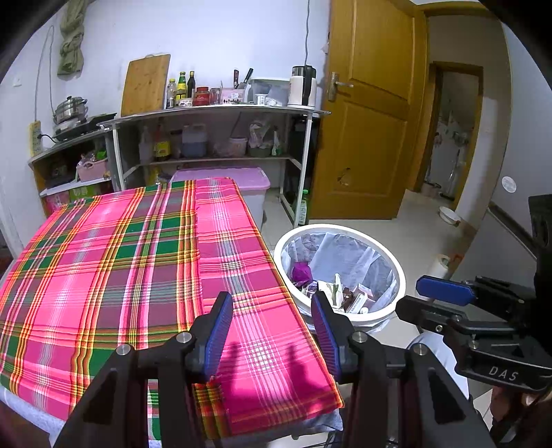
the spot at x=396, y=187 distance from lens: 141.6 cm
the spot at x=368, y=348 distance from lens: 6.8 cm
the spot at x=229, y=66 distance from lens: 101.4 cm
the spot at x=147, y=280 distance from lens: 24.6 cm
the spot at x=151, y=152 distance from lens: 109.4 cm
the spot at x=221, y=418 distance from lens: 12.3 cm
